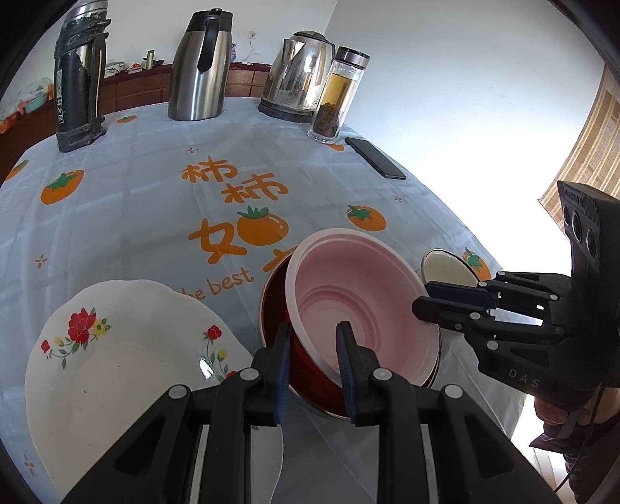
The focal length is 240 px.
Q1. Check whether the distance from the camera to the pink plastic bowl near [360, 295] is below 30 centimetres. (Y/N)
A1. Y

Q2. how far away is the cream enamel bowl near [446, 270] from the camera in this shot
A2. 25.5 centimetres

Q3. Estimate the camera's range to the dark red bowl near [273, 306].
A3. 13.0 centimetres

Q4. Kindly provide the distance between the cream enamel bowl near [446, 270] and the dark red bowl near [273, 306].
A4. 22.2 centimetres

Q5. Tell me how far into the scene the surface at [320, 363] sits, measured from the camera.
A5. 10.3 centimetres

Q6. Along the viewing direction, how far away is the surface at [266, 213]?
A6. 26.1 centimetres

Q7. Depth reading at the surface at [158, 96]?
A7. 124.4 centimetres

